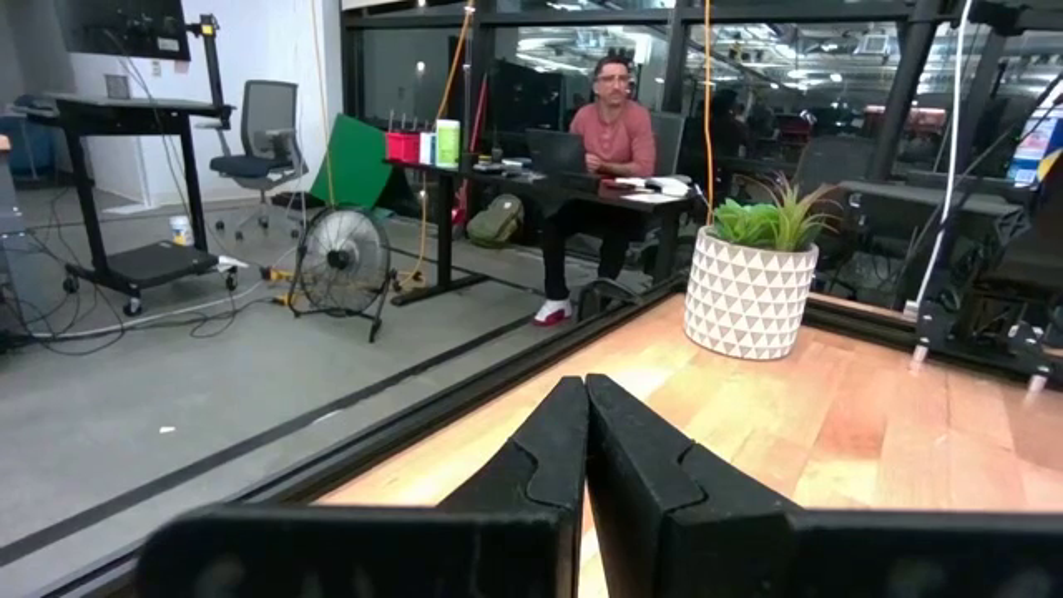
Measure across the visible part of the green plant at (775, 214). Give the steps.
True size ≈ 11.5 cm
Edges: (720, 206), (827, 222)
Apparent size = √((827 − 720)² + (222 − 206)²) = 108 px
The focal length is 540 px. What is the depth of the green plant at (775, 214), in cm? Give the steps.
Distance from the camera = focal length × true size / apparent size = 540 × 11.5 / 108 = 57.5 cm
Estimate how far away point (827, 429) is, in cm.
47.7
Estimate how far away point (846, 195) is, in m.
1.190
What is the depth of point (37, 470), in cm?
149.7
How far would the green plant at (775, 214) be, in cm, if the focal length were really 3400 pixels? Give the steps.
Distance from the camera = focal length × true size / apparent size = 3400 × 11.5 / 108 = 362.0 cm
